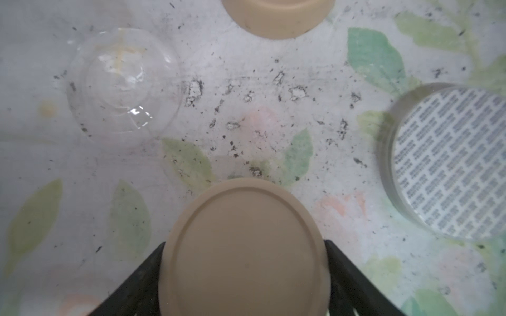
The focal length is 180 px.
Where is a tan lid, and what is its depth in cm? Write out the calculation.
Pixel: (245, 262)
Opposite edges: (164, 247), (324, 247)
Size in pixels = 324 − 164 = 160 px
Physical size ≈ 7.1 cm
Depth = focal length × physical size ÷ size in pixels = 180 × 7.1 ÷ 160 = 8.0 cm
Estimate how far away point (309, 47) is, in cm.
11.2
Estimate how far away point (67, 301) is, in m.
0.106
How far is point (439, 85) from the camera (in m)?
0.108
